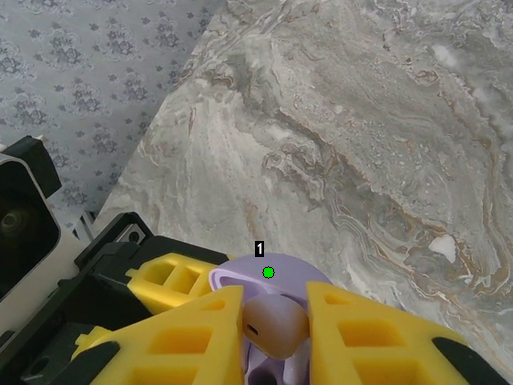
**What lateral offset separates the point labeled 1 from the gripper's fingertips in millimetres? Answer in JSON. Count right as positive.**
{"right_mm": -2}

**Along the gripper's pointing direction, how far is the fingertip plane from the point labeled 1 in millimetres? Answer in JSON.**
{"value_mm": 12}

